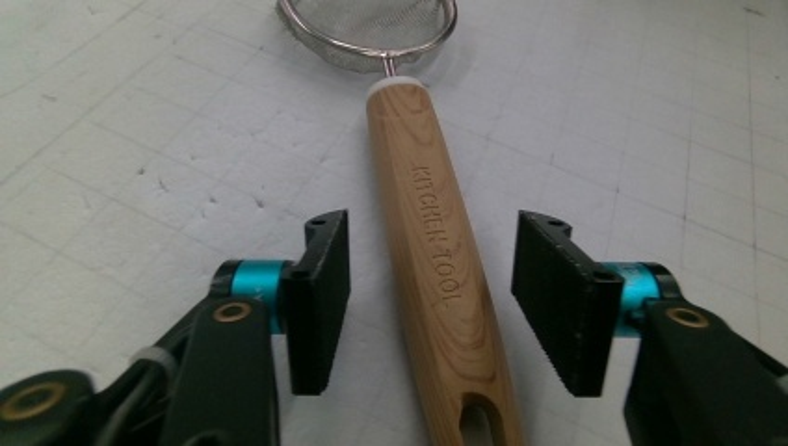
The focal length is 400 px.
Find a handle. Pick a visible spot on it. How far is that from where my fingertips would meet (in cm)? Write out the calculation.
Where the fingertips would meet: at (428, 249), depth ≈ 11.4 cm
Handle: at (456, 348), depth ≈ 9.1 cm
Forward = object depth − fingertip depth = 9.1 − 11.4 = -2.3 cm
Right of the fingertips ≈ 0.4 cm
Down from the fingertips ≈ 2.1 cm
Distance = √(forward² + right² + down²) = √((-2.3)² + 0.4² + 2.1²) = 3.1 cm
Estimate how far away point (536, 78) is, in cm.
16.7
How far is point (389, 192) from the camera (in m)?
0.112
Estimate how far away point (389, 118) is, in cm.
12.0
